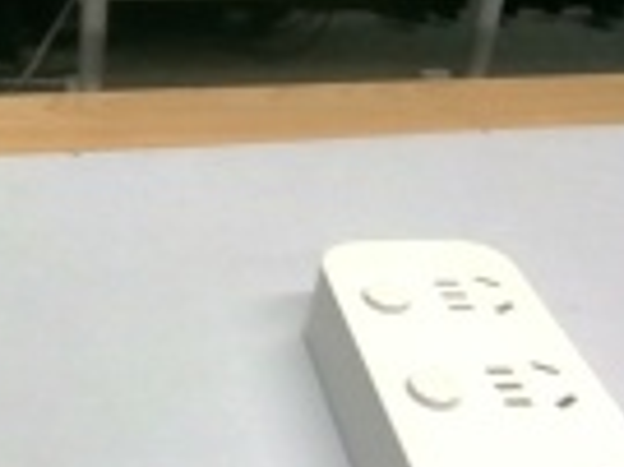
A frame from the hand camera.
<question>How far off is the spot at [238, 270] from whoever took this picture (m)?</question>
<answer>Approximately 0.371 meters.</answer>
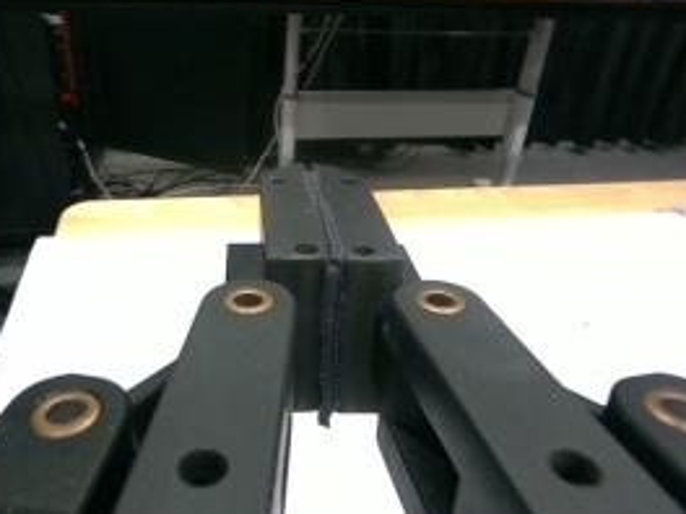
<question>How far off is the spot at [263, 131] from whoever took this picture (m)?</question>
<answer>Approximately 2.014 meters.</answer>
